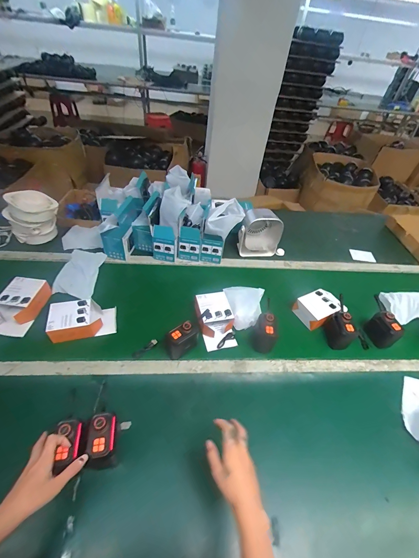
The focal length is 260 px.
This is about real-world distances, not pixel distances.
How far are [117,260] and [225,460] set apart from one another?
0.803 m

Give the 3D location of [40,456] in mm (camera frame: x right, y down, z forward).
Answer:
(-294, 309, 451)

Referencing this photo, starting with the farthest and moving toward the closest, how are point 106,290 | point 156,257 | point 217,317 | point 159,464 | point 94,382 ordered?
point 156,257 → point 106,290 → point 217,317 → point 94,382 → point 159,464

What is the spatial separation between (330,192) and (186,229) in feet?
5.499

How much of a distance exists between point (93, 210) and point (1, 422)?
909 mm

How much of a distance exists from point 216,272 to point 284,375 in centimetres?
48.7

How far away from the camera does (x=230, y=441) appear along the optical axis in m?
0.464

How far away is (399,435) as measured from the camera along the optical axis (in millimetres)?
656

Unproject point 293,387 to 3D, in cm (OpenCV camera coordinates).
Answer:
(23.2, 30.0, 71.5)

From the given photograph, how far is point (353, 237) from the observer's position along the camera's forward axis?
1296 mm

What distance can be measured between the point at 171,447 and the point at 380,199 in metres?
2.578

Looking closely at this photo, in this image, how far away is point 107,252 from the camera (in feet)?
3.346

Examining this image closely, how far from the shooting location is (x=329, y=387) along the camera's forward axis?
2.394ft

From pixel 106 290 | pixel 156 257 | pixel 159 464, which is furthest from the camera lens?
pixel 156 257

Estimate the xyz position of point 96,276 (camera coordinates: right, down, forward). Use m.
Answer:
(-0.398, -0.010, 0.916)

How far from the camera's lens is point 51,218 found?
979 mm

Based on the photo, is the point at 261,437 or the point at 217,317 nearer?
the point at 261,437

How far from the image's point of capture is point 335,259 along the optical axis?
1.177 m

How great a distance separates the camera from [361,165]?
2388 mm

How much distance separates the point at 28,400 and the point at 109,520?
367mm

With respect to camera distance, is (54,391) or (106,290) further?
(106,290)

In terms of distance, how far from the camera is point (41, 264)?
103.8cm
